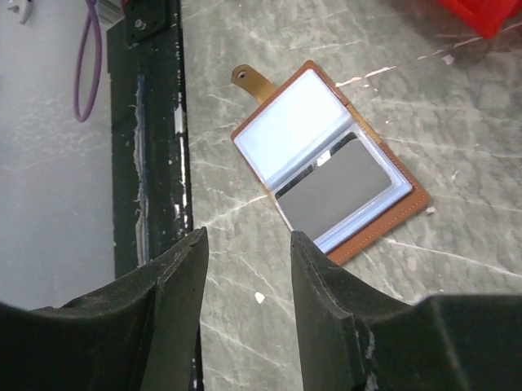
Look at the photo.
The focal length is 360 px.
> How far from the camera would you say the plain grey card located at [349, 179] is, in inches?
approximately 10.9in
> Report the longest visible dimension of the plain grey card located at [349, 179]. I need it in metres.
approximately 0.085m
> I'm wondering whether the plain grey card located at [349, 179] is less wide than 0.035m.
no
